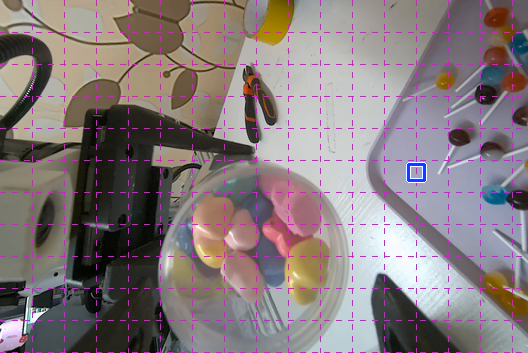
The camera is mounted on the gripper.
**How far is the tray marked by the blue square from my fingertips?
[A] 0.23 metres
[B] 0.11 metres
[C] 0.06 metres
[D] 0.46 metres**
[A]

